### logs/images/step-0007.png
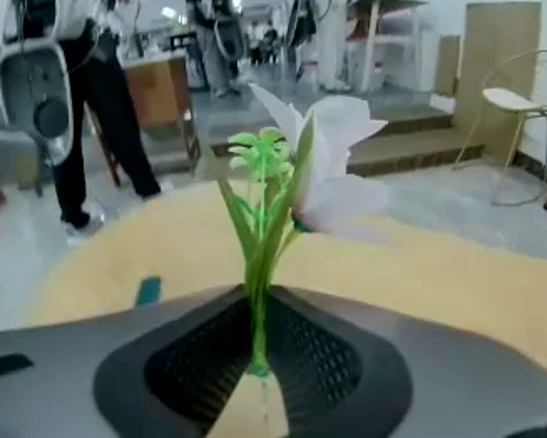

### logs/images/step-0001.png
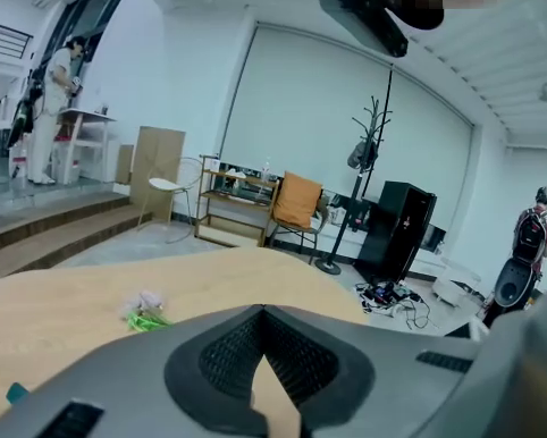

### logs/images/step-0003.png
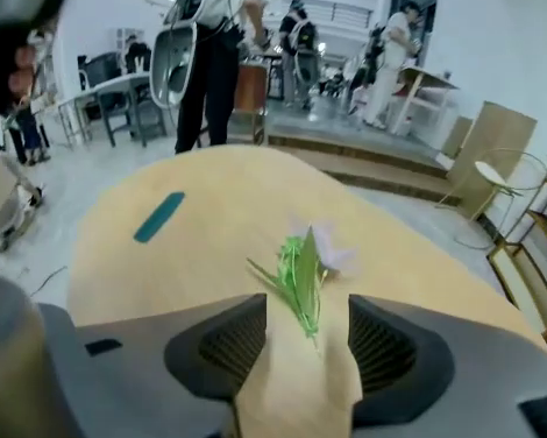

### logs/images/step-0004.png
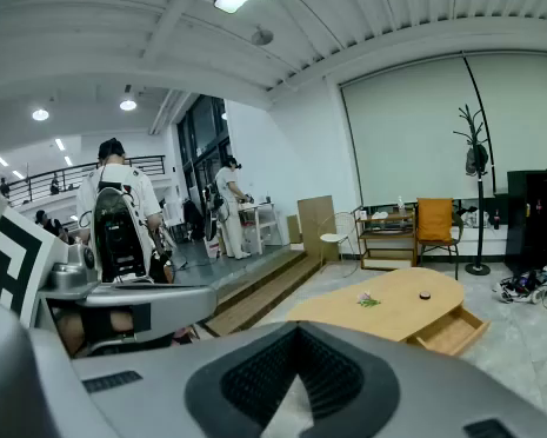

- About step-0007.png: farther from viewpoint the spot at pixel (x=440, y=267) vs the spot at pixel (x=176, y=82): The spot at pixel (x=176, y=82)
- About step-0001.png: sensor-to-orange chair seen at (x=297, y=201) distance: 1.579 metres
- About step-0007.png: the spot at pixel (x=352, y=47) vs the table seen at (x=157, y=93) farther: The spot at pixel (x=352, y=47)
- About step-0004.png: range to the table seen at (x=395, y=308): 0.660 metres
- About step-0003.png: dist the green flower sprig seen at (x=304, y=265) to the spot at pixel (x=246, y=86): 1.441 metres
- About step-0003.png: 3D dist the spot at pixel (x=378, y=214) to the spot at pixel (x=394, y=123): 1.950 metres
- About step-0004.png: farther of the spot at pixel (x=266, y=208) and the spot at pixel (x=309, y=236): The spot at pixel (x=266, y=208)
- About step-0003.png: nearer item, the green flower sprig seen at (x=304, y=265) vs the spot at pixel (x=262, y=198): The green flower sprig seen at (x=304, y=265)
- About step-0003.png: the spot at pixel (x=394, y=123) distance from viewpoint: 1.474 metres
